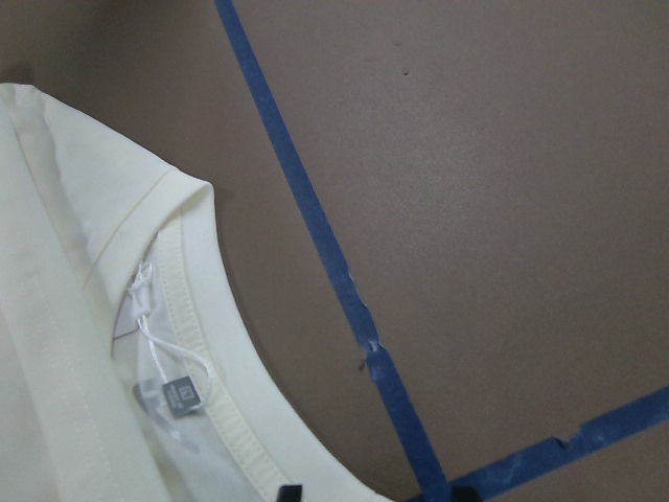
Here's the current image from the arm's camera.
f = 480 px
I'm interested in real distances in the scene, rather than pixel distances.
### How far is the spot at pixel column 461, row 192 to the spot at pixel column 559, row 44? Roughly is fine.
10 centimetres

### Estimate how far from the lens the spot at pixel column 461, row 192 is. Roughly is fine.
22 centimetres

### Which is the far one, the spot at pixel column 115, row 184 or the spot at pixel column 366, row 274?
The spot at pixel column 115, row 184

